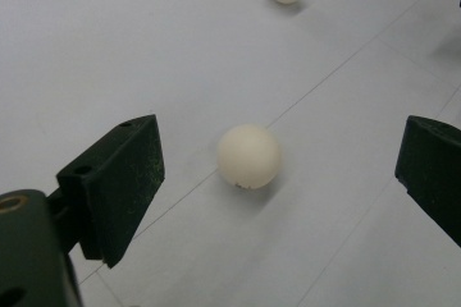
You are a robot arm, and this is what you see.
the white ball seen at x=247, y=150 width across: 1.5 inches
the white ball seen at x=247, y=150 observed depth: 6.2 inches
